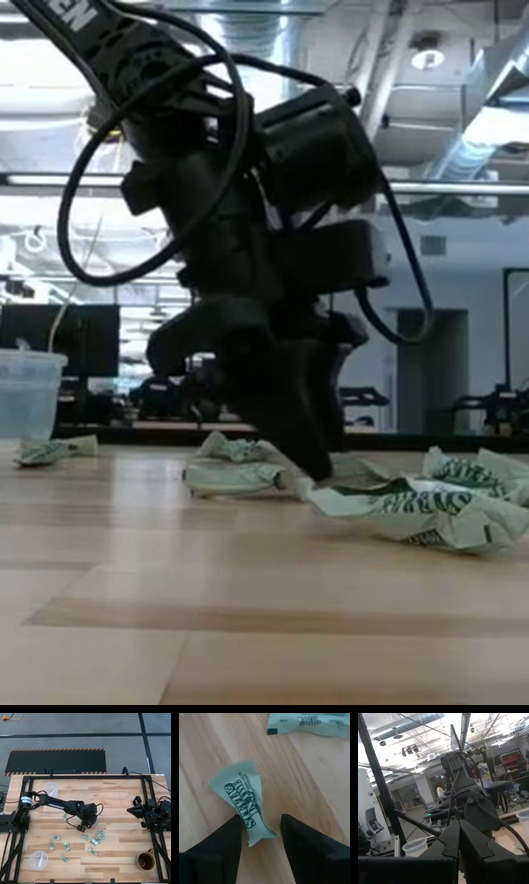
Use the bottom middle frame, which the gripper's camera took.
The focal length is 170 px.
Prompt: In this picture, the Stevia packet at column 243, row 801 is left of the gripper or right?
Response: left

Prompt: Guess how far the Stevia packet at column 243, row 801 is from the lens. Report lengths in m. Leave out the unit.
Response: 0.101

Prompt: Up-down offset from the TCP line to the Stevia packet at column 243, row 801, per the wrist camera (m)?
Response: up 0.016

